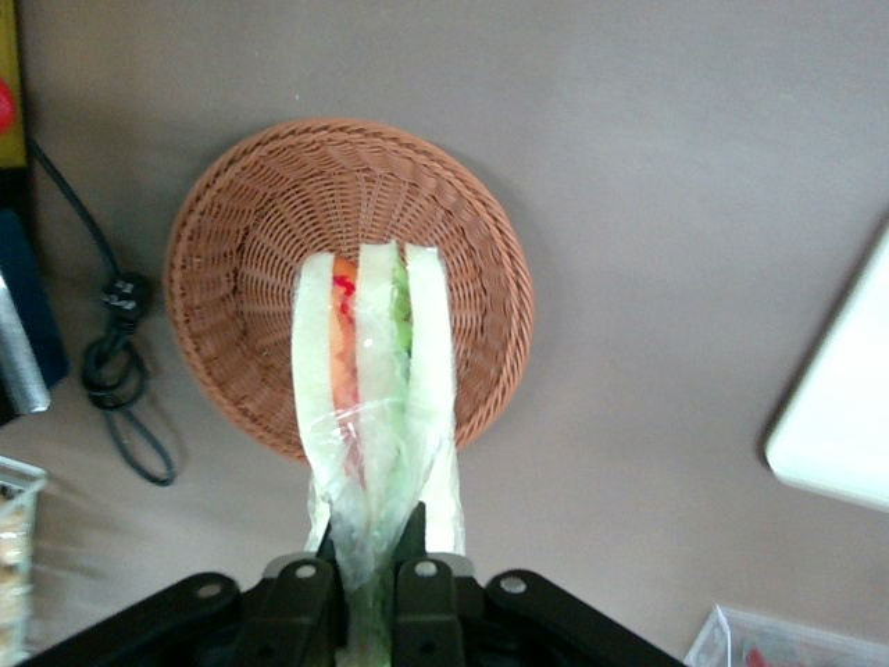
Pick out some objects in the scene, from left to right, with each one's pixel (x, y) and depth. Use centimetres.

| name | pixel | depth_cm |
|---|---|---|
| dark blue object | [18, 267] | 43.3 |
| black coiled cable | [114, 375] | 51.1 |
| brown wicker basket | [288, 192] | 43.3 |

